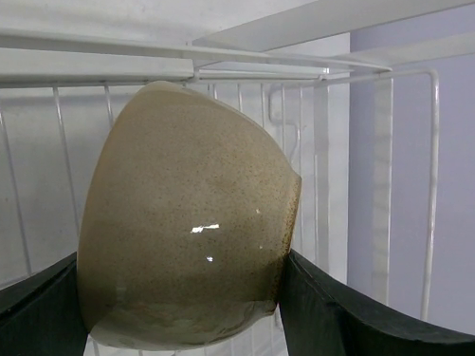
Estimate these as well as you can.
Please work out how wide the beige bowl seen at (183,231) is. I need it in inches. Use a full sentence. The beige bowl seen at (183,231) is approximately 2.7 inches in width.
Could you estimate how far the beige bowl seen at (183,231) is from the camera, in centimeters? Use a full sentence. Measured from the camera, the beige bowl seen at (183,231) is 11.4 centimeters away.
